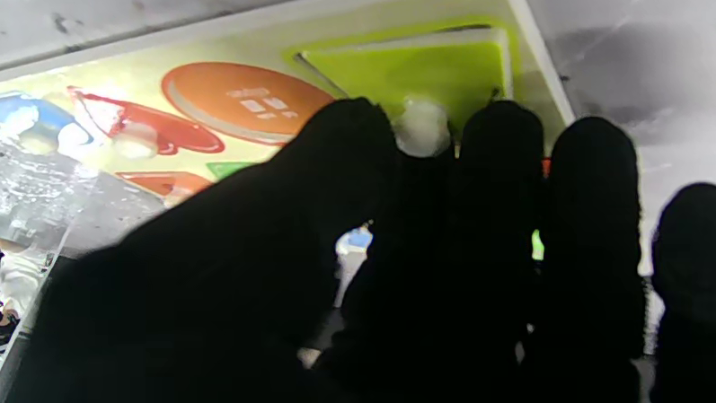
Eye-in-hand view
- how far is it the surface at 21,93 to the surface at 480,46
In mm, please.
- About 163 mm.
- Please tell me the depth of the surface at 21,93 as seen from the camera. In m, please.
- It's 0.177 m away.
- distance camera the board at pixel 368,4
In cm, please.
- Close to 9.0 cm.
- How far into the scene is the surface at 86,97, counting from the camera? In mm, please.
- It's 164 mm away.
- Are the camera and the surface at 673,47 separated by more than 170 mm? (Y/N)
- N
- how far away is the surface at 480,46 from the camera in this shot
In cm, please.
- Looks like 9.0 cm.
